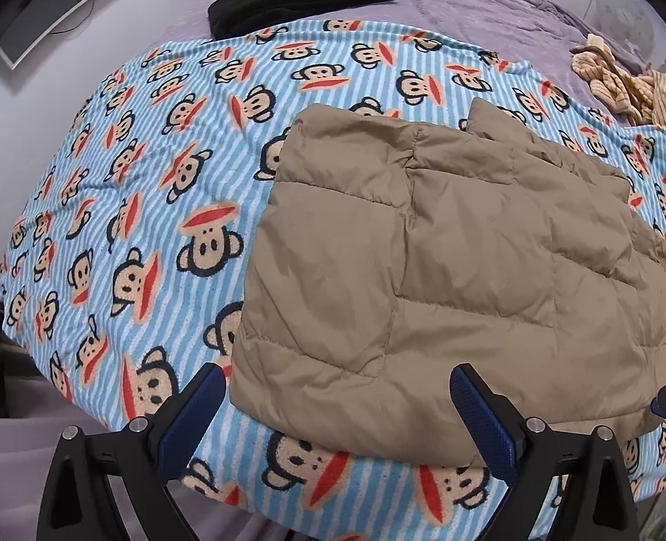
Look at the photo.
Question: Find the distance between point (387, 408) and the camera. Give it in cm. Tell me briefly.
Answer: It's about 17.2cm away.

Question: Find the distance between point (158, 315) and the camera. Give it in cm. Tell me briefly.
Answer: It's about 23.7cm away.

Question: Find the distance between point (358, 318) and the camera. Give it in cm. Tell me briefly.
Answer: It's about 18.2cm away.

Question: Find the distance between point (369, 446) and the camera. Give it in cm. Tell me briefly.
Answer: It's about 16.5cm away.

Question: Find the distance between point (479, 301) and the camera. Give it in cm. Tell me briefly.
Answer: It's about 16.4cm away.

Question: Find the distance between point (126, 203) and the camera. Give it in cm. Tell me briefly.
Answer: It's about 29.2cm away.

